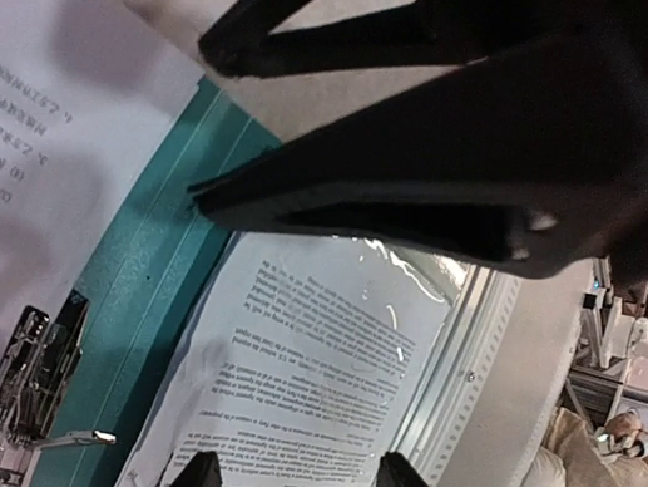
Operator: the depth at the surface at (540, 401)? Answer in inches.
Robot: 23.8 in.
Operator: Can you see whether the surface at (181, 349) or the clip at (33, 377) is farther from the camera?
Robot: The surface at (181, 349).
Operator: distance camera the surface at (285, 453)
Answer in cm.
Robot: 23.0 cm.
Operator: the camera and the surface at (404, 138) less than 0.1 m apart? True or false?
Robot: True.
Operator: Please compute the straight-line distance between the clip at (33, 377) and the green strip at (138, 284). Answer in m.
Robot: 0.059 m.
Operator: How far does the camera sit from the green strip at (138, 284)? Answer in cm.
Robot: 16.4 cm.
